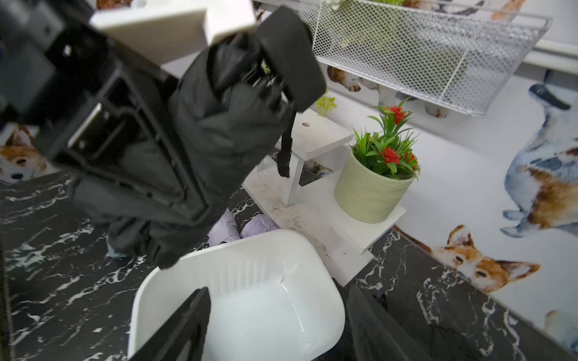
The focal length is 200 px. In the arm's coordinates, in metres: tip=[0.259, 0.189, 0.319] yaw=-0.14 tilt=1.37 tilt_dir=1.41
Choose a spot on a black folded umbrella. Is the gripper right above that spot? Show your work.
Black folded umbrella: pixel (219, 125)
Going straight down, the gripper lands: below the image
Gap right in the image: about -0.043 m
Gap up in the image: about 0.064 m
Image right, in the arm's axes = (cos(yaw), sin(yaw)) = (cos(-0.14), sin(-0.14)) = (0.990, -0.140)
Image up, in the arm's axes = (-sin(yaw), cos(yaw)) = (0.140, 0.990)
Move = gap right * image right + gap up * image up = -0.043 * (0.990, -0.140) + 0.064 * (0.140, 0.990) = (-0.034, 0.069) m
New position = tip + move = (0.259, 0.189) + (-0.034, 0.069) = (0.225, 0.258) m
Distance to move = sqrt((-0.034)^2 + 0.069^2) = 0.077 m
Lined up (within 0.02 m)? 0.077 >= 0.02, so no
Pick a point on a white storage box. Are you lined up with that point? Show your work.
White storage box: pixel (147, 281)
Going straight down, the gripper lands: below the image
Gap right in the image: about -0.144 m
Gap up in the image: about 0.082 m
Image right, in the arm's axes = (cos(yaw), sin(yaw)) = (cos(-0.14), sin(-0.14)) = (0.990, -0.140)
Image up, in the arm's axes = (-sin(yaw), cos(yaw)) = (0.140, 0.990)
Move = gap right * image right + gap up * image up = -0.144 * (0.990, -0.140) + 0.082 * (0.140, 0.990) = (-0.131, 0.101) m
New position = tip + move = (0.259, 0.189) + (-0.131, 0.101) = (0.128, 0.290) m
Distance to move = sqrt((-0.131)^2 + 0.101^2) = 0.165 m
Lined up (within 0.02 m)? 0.165 >= 0.02, so no
